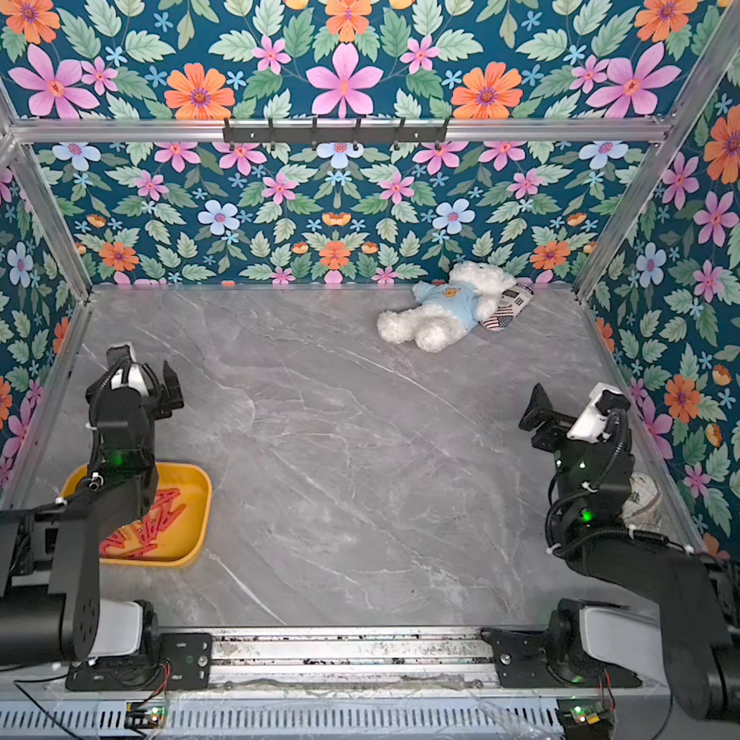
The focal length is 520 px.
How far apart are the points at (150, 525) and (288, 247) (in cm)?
63.9
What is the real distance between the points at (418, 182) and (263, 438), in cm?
59.4
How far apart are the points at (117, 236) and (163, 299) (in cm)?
17.1
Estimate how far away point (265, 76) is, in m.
0.883
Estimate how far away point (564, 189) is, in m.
1.066
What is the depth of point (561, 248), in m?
1.182
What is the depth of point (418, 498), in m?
0.916
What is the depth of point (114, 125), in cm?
95.5
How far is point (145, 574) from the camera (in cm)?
83.6
